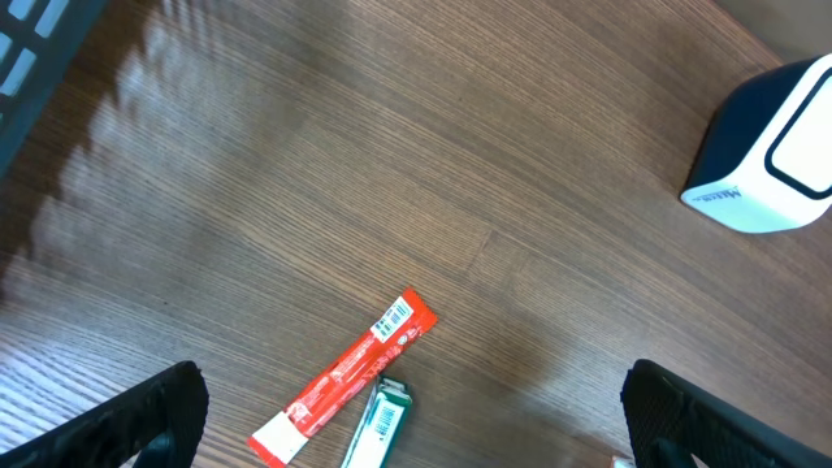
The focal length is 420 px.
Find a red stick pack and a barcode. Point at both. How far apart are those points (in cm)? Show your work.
Red stick pack: pixel (278, 440), depth ≈ 29.1 cm
Barcode: pixel (399, 311), depth ≈ 31.1 cm
Gap across the image ≈ 12.0 cm
Depth gap = 31.1 - 29.1 = 2.0 cm
Straight-line distance = √(gap across the image² + depth gap²) = √(12.0² + 2.0²) = 12.2 cm
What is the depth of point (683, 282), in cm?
37.2
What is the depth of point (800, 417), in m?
0.403
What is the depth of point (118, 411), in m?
0.070
